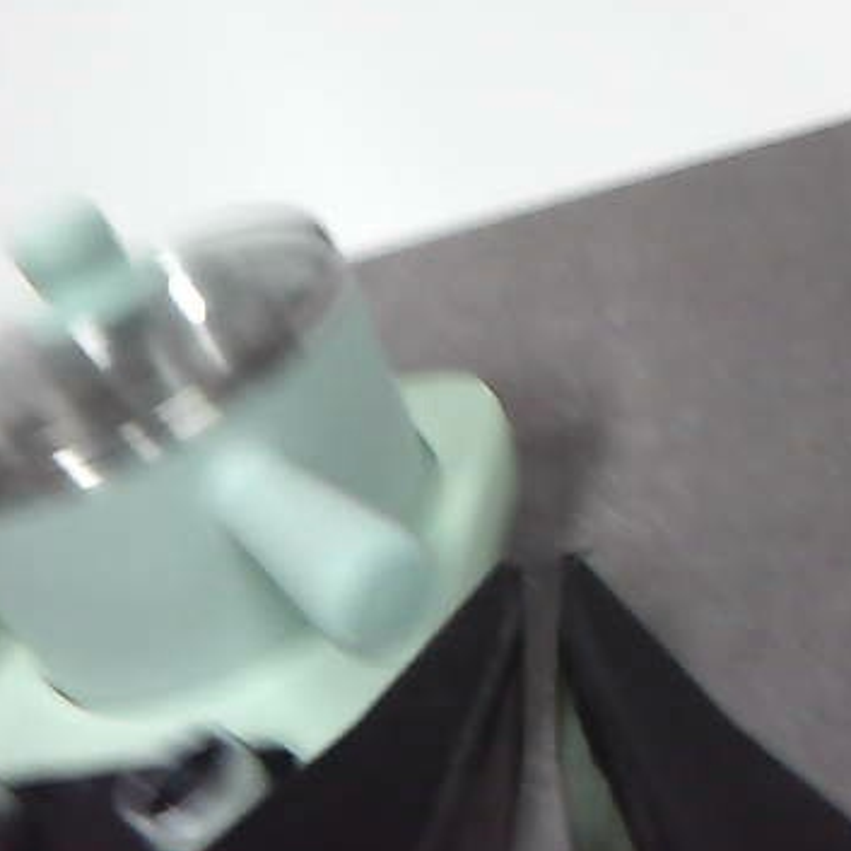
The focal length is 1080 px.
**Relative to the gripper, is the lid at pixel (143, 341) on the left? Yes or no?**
Yes.

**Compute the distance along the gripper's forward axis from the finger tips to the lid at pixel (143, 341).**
Approximately 229 mm.

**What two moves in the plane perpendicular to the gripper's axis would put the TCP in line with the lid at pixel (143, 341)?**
Left 129 mm / down 59 mm.

